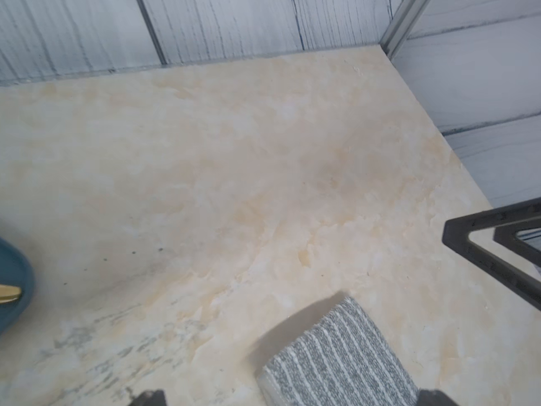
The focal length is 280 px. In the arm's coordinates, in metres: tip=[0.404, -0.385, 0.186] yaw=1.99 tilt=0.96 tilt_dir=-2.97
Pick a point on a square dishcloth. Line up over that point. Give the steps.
Square dishcloth: pixel (341, 389)
Where the gripper would land: (212, 380)
Error right in the image ≈ 0.119 m
Error up in the image ≈ -0.008 m
Image right, in the arm's axes = (cos(yaw), sin(yaw)) = (cos(1.99), sin(1.99)) = (-0.407, 0.913)
Image up, in the arm's axes = (-sin(yaw), cos(yaw)) = (-0.913, -0.407)
Move = error right * image right + error up * image up = 0.119 * (-0.407, 0.913) + (-0.008) * (-0.913, -0.407) = (-0.041, 0.112) m
Target = tip + move = (0.404, -0.385) + (-0.041, 0.112) = (0.363, -0.273) m
Distance to move = sqrt((-0.041)^2 + 0.112^2) = 0.119 m
Lined up to begin with (within 0.02 m)? 0.119 >= 0.02, so no
